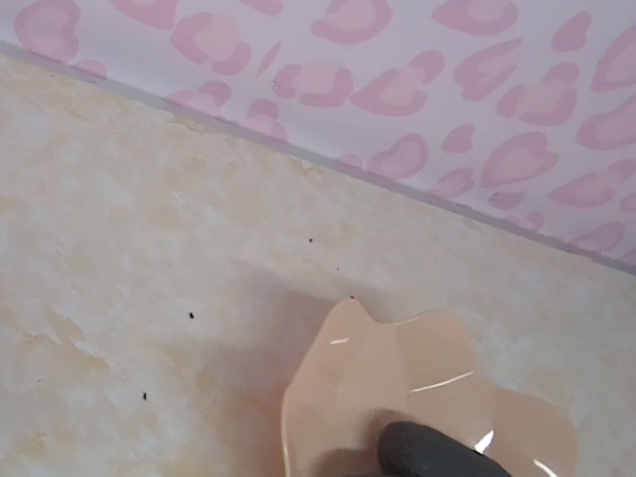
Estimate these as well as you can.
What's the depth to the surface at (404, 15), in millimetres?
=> 576 millimetres, roughly.
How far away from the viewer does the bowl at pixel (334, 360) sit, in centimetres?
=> Close to 42.7 centimetres.
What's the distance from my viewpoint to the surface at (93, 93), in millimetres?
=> Around 495 millimetres.
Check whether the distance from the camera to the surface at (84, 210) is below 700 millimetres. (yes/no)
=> Yes.
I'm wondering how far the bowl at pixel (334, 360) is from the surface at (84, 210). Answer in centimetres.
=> It's about 19.4 centimetres.
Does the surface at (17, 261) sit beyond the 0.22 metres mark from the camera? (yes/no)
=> Yes.
